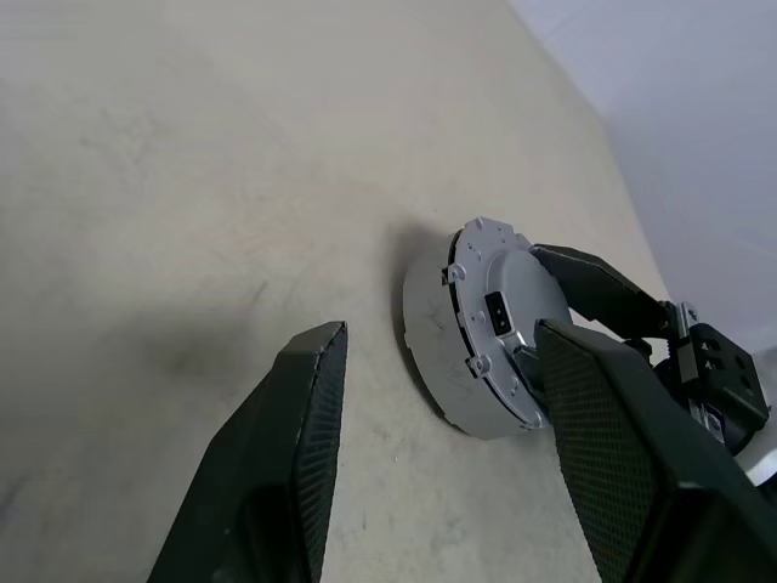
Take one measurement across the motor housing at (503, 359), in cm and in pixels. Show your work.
Real span ≈ 7.4 cm
Edge pixels: (448, 247), (538, 428)
Apparent span = sqrt((538 - 448)^2 + (428 - 247)^2) = 202 px
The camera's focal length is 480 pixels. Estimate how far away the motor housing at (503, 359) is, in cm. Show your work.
Distance = focal length * real span / apparent span = 480 * 7.4 / 202 = 17.6 cm
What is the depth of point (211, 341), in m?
0.132
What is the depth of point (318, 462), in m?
0.073
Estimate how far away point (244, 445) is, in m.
0.065
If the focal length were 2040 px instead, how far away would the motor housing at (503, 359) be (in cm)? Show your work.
Distance = focal length * real span / apparent span = 2040 * 7.4 / 202 = 74.7 cm
